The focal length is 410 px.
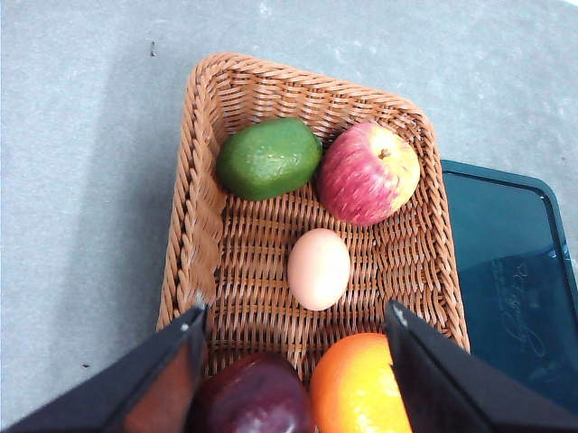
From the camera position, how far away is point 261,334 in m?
0.284

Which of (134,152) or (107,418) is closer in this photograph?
(107,418)

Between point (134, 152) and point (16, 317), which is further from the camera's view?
point (134, 152)

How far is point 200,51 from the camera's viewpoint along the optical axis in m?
0.368

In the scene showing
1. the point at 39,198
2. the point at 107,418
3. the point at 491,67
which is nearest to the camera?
the point at 107,418

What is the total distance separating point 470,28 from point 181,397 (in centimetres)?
56.5

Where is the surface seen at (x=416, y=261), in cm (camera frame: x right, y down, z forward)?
(8.8, 3.4, 31.1)

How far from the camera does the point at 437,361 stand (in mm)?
90

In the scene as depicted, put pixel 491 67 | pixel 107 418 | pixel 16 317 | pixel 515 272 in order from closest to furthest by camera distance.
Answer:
pixel 107 418
pixel 16 317
pixel 515 272
pixel 491 67

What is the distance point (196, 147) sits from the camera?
259 millimetres

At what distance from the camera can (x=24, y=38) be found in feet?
1.035

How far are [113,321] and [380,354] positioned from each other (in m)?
0.171

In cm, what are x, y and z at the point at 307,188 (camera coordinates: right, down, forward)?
(0.6, -2.2, 34.0)

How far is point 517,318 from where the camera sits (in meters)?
0.376

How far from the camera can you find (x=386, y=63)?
44.7 cm

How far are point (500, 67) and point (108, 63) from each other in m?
0.449

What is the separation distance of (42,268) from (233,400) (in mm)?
154

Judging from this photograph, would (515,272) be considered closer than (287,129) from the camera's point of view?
No

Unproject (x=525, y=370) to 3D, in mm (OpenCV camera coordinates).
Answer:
(194, 134, 357)

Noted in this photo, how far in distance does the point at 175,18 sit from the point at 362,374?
13.21 inches

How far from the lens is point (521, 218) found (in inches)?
16.73

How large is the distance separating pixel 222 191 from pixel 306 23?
22.8 centimetres

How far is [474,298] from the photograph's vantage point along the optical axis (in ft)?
1.208
